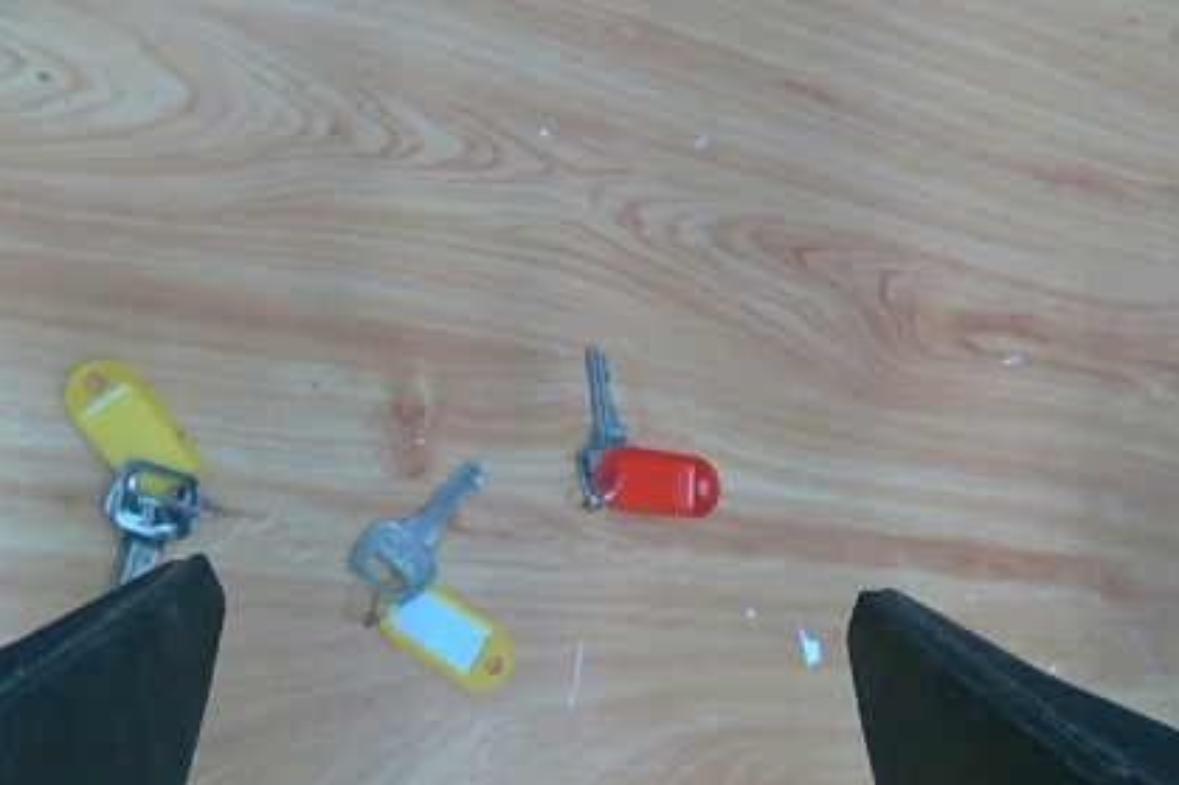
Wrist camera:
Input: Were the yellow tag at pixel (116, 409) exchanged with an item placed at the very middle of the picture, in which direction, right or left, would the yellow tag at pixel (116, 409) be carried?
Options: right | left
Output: right
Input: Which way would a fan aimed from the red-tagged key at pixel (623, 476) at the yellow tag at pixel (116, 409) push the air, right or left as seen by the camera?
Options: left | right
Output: left
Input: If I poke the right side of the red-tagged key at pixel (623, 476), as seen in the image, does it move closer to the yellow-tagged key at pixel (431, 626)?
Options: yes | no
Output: yes
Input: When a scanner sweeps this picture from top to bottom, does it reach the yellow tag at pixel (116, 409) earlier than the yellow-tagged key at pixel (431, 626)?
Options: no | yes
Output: yes
